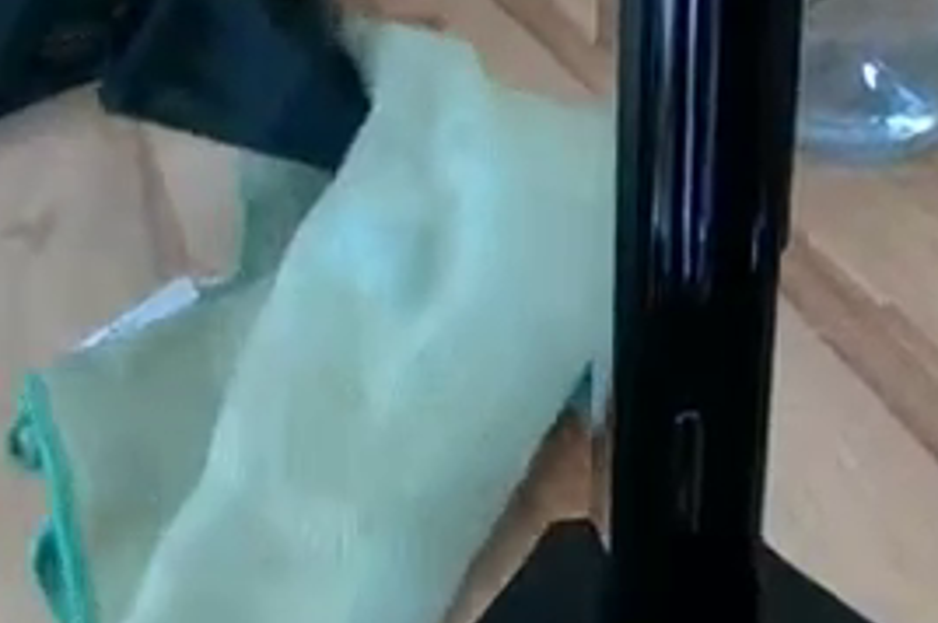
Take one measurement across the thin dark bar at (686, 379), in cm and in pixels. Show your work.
Real size ≈ 1.1 cm
Edges: (613, 377), (767, 383)
Apparent size = sqrt((767 - 613)^2 + (383 - 377)^2) = 154 px
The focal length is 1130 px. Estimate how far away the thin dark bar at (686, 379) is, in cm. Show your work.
Depth = focal length * real size / apparent size = 1130 * 1.1 / 154 = 8.1 cm
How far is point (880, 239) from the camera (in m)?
0.341
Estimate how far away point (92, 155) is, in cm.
49.9
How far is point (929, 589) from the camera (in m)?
0.255
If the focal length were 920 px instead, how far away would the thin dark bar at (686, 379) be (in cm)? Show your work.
Depth = focal length * real size / apparent size = 920 * 1.1 / 154 = 6.6 cm
